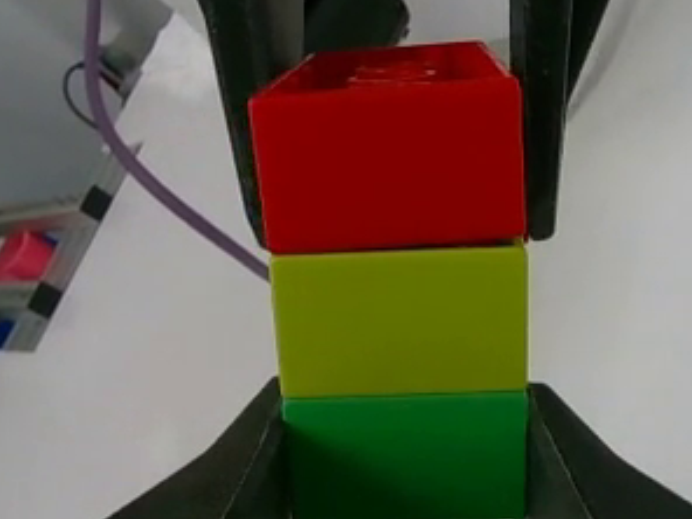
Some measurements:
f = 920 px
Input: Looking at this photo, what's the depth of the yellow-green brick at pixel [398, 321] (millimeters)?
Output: 117 millimeters
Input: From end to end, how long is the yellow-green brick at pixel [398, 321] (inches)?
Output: 1.2 inches
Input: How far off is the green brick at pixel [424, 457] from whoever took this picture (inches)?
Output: 4.8 inches
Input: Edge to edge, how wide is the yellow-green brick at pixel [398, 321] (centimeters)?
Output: 1.9 centimeters
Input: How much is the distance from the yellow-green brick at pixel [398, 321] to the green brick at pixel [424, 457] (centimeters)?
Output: 2.0 centimeters
